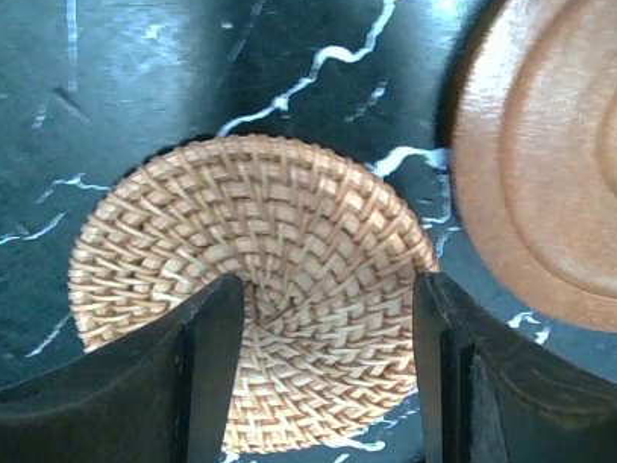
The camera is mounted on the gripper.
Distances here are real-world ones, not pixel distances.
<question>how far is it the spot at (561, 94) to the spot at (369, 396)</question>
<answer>approximately 9.6 centimetres</answer>
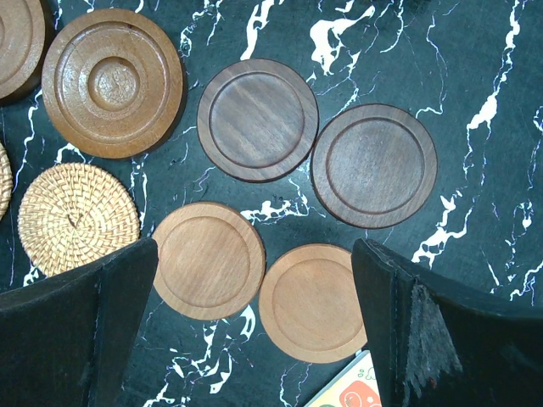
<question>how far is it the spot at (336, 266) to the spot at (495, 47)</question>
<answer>approximately 19.3 centimetres</answer>
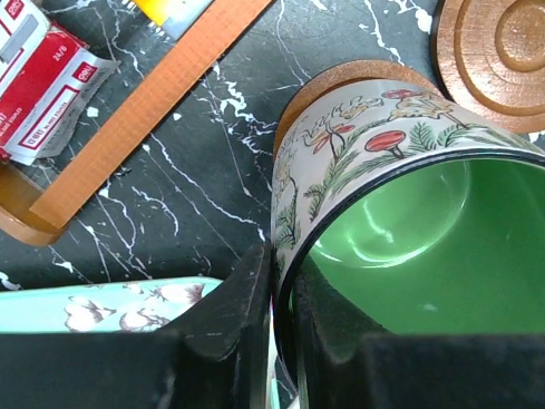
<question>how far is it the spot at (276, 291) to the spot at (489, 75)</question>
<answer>approximately 19.6 centimetres</answer>
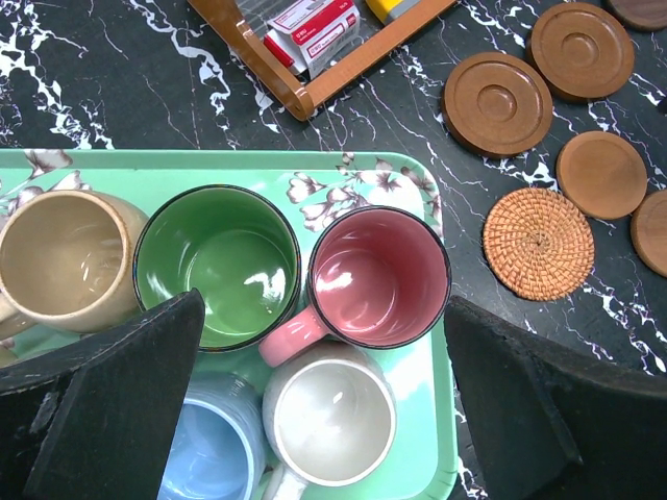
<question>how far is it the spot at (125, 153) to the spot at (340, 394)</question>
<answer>approximately 27.4 centimetres</answer>
